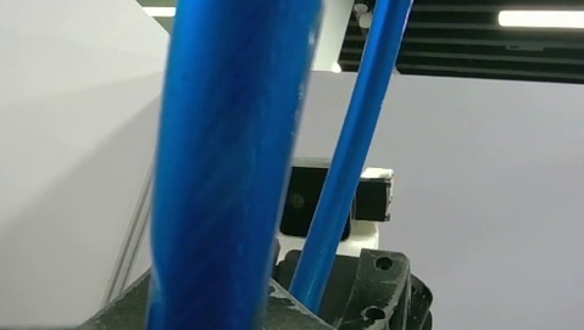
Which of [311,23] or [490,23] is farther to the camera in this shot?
[490,23]

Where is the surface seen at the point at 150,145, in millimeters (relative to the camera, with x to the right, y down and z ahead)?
(-321, -44, 1159)

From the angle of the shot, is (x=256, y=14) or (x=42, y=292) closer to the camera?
(x=256, y=14)

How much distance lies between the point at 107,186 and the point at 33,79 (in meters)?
0.284

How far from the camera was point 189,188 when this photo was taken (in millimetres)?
55

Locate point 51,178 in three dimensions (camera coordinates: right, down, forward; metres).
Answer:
(-0.443, 0.025, 0.918)

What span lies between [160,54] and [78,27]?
24.0 cm

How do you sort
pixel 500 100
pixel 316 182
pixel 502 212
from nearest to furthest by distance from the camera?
pixel 316 182
pixel 502 212
pixel 500 100

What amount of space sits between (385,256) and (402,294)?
19 millimetres

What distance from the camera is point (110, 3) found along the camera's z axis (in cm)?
99.0

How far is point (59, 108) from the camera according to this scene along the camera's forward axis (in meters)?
0.908

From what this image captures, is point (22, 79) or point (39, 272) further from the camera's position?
point (39, 272)

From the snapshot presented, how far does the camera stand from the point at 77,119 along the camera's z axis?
952 millimetres

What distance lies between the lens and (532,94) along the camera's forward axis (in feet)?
3.202

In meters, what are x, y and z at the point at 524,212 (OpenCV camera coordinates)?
(0.368, 0.077, 0.909)

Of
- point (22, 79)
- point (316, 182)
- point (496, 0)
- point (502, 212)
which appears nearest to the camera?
point (316, 182)

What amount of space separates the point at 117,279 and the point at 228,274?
113.8 cm

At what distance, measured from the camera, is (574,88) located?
95.8cm

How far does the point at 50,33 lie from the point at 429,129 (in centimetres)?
70.2

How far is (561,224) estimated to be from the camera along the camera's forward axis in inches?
34.88

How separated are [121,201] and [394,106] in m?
0.593

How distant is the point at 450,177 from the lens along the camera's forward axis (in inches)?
37.98

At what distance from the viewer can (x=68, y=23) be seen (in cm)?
90.5
